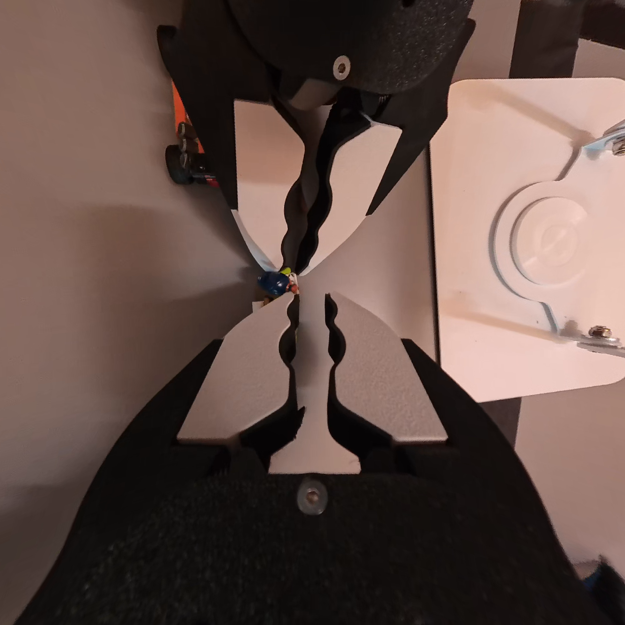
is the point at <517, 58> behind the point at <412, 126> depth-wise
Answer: Yes.
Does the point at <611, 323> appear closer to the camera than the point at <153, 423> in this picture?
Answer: No.
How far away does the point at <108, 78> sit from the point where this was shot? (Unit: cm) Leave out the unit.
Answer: 16.1
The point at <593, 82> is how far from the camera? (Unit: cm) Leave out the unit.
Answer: 18.8
